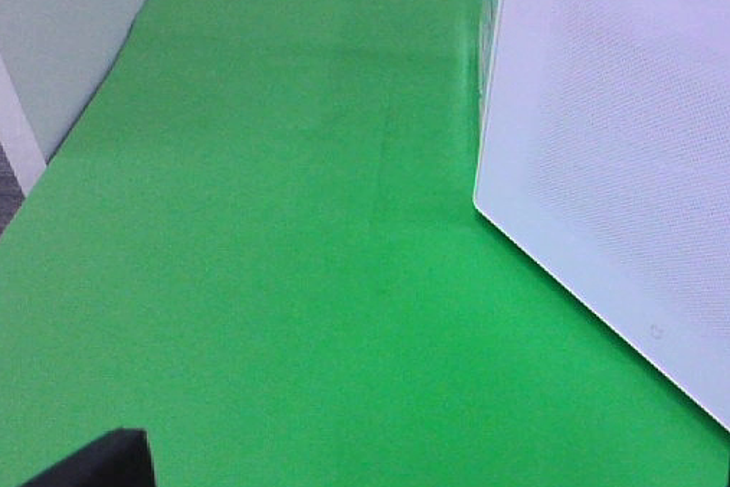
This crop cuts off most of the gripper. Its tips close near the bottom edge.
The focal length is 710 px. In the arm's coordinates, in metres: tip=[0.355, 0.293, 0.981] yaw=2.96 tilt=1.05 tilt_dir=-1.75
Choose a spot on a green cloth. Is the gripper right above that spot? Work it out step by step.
Green cloth: pixel (424, 468)
Where the gripper would land: below the image
Error right in the image ≈ -0.004 m
Error up in the image ≈ 0.127 m
Image right, in the arm's axes = (cos(yaw), sin(yaw)) = (cos(2.96), sin(2.96)) = (-0.984, 0.181)
Image up, in the arm's axes = (-sin(yaw), cos(yaw)) = (-0.181, -0.984)
Move = error right × image right + error up × image up = -0.004 × (-0.984, 0.181) + 0.127 × (-0.181, -0.984) = (-0.019, -0.126) m
Target = tip + move = (0.355, 0.293) + (-0.019, -0.126) = (0.336, 0.167) m
Length of the move = √((-0.019)² + (-0.126)²) = 0.127 m
Lined up (within 0.02 m)? 0.127 ≥ 0.02, so no
